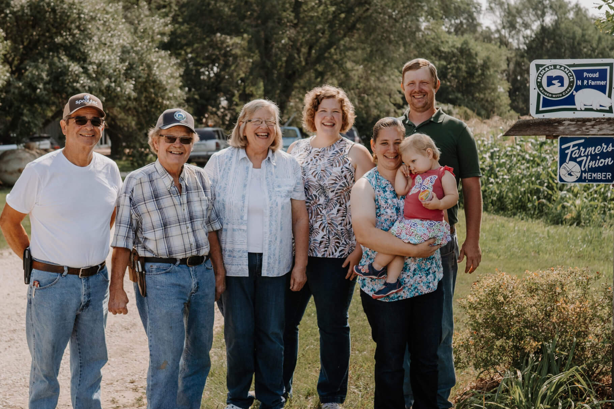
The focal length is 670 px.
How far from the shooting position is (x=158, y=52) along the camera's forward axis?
21.7 metres

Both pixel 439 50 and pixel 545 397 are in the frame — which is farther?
pixel 439 50

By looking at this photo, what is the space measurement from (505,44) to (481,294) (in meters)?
71.2

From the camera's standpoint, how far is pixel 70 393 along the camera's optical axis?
491 centimetres

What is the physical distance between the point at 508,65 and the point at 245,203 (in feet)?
208

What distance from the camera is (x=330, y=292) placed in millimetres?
4114

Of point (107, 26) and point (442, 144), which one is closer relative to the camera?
point (442, 144)

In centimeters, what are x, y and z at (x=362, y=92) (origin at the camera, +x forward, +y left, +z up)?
(3012, -253, 507)

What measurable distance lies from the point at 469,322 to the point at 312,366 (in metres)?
1.48

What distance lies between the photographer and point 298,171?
410 cm

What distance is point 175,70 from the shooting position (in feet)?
72.9

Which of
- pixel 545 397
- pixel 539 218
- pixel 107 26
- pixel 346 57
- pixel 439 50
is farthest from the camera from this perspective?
pixel 439 50

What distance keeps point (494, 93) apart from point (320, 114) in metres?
48.5

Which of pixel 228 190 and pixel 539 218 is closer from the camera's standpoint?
pixel 228 190

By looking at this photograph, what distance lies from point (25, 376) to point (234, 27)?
2120 cm

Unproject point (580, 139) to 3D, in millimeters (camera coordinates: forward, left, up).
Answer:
(3814, -1597, 380)

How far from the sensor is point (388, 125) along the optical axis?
3.68 meters

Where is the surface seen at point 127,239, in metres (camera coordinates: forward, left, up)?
(3.79, 0.99, -0.19)

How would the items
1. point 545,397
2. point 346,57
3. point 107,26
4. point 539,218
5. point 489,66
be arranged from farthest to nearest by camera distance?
1. point 489,66
2. point 346,57
3. point 107,26
4. point 539,218
5. point 545,397

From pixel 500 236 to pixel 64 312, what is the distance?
7.44 m

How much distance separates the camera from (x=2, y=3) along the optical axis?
1835 cm

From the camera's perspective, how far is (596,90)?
3796 mm

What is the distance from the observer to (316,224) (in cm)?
410
